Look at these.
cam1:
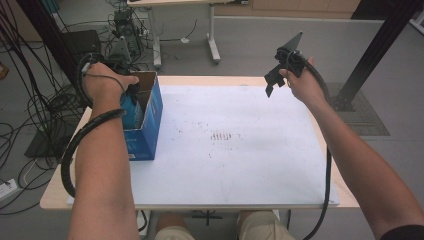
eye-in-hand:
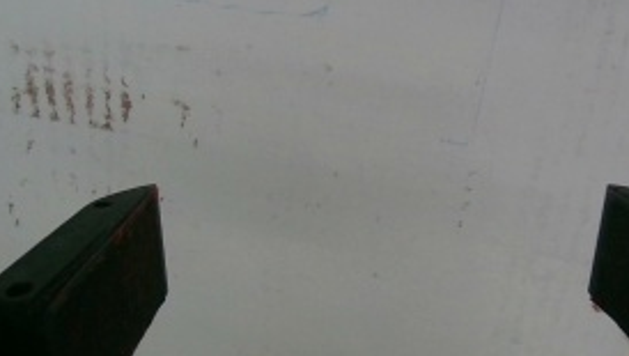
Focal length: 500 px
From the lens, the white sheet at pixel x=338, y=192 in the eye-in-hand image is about 28.1 centimeters away.
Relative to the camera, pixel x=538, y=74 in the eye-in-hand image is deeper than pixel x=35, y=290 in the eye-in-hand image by 18.6 centimeters.
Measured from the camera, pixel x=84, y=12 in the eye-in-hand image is 27.3 centimeters away.
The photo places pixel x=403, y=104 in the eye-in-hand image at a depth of 26.2 centimeters.
